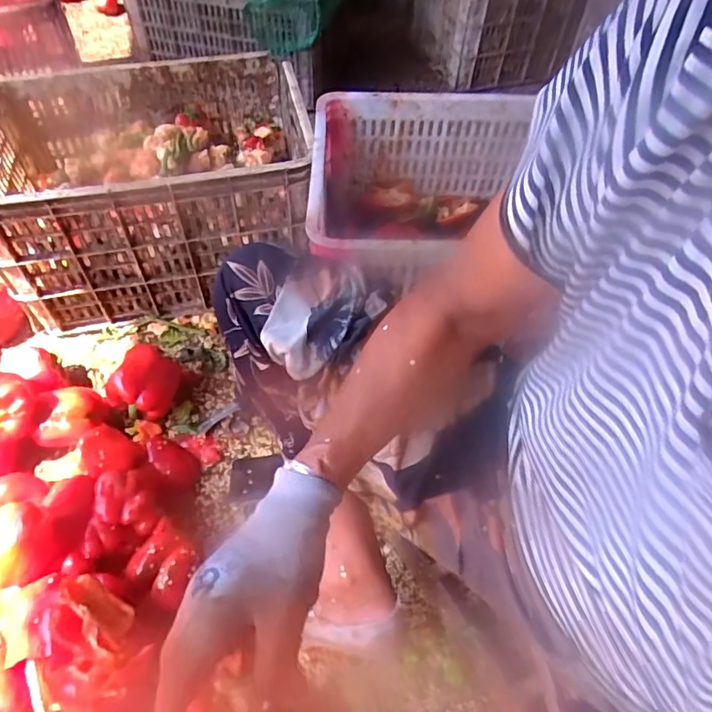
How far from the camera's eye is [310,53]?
1.214m

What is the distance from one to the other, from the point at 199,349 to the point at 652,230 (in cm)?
79.7

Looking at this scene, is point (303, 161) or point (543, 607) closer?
point (543, 607)

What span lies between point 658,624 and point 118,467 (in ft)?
2.089

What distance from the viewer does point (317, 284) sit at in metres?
0.518

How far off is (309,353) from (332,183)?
54.8cm

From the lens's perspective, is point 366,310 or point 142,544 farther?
point 142,544

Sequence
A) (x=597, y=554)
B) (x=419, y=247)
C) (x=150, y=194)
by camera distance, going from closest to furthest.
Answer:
(x=597, y=554), (x=419, y=247), (x=150, y=194)

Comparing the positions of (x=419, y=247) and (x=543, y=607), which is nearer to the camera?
(x=543, y=607)

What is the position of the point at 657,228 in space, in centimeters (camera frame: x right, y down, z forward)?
(12.8, -5.5, 22.5)

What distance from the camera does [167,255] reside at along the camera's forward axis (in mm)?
833

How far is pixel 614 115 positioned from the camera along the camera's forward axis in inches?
8.92

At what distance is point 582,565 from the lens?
0.362 meters

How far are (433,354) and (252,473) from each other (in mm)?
453

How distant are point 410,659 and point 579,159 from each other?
1.995 ft

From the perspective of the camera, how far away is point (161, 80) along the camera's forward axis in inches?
36.83

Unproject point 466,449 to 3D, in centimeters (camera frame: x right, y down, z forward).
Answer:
(10.3, 8.6, 50.4)

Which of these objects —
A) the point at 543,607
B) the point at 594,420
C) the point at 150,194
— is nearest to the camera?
the point at 594,420

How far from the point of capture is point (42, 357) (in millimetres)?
786

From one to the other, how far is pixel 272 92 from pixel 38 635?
93.0 centimetres

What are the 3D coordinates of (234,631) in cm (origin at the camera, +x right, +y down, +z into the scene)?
(-7.3, 16.5, 32.8)

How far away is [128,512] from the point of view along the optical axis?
2.166 feet

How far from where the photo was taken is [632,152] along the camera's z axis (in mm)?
218
